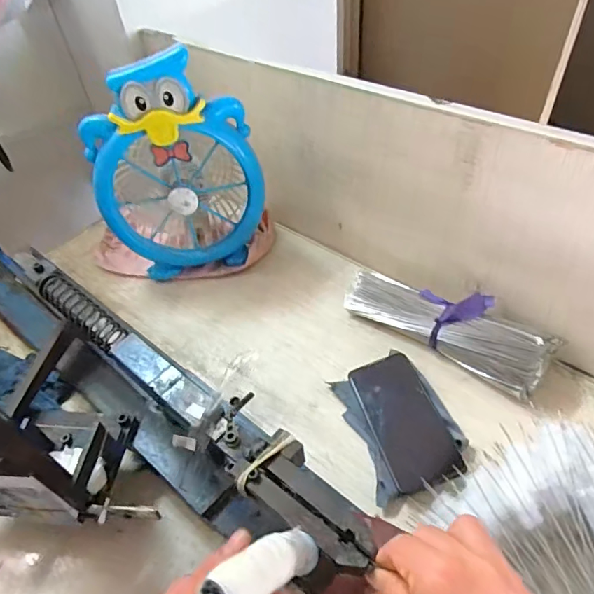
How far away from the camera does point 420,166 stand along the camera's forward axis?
0.559m

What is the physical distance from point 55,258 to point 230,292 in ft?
1.050

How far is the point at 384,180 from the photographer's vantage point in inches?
24.18

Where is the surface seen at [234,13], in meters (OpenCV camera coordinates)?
(-0.116, -0.526, 0.883)

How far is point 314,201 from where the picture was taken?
725 millimetres

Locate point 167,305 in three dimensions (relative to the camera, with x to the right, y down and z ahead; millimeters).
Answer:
(-200, 13, 728)

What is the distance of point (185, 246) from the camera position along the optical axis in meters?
0.795

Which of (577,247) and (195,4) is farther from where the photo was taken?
(195,4)

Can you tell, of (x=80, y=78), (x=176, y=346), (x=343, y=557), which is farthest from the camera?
(x=80, y=78)

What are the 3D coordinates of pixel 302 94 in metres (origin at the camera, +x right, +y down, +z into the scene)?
(0.007, -0.268, 0.626)

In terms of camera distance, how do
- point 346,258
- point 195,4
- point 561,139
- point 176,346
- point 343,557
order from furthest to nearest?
1. point 195,4
2. point 346,258
3. point 176,346
4. point 561,139
5. point 343,557

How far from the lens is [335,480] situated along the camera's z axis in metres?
0.494

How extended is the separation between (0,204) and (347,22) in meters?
1.172

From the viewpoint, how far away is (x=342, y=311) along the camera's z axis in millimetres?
664

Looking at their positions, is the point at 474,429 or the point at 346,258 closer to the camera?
the point at 474,429

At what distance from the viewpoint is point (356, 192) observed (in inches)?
26.01

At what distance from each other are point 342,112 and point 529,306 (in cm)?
33.7

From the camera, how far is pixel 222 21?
0.877 m

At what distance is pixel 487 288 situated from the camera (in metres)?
0.587

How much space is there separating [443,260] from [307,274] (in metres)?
0.204

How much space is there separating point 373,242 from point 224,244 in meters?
0.233

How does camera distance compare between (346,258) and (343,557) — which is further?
(346,258)

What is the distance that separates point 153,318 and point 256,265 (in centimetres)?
17.6
